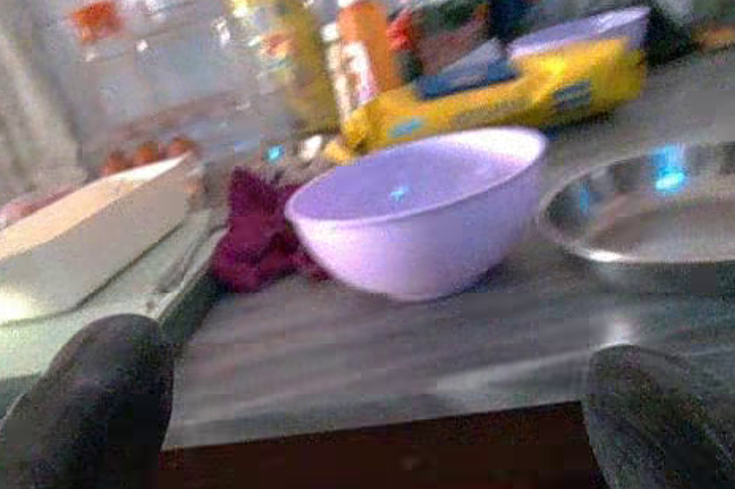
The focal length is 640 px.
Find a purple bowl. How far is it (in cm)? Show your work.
Pixel: (411, 222)
Edge pixels: (310, 253), (539, 187)
Span in pixels = √((539 - 310)² + (253 - 187)²) = 238 px
Real span ≈ 11.4 cm
Depth = focal length × real span / span in pixels = 640 × 11.4 / 238 = 30.7 cm
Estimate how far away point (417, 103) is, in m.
0.532
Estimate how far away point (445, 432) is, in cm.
27.8
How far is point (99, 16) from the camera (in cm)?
81.1
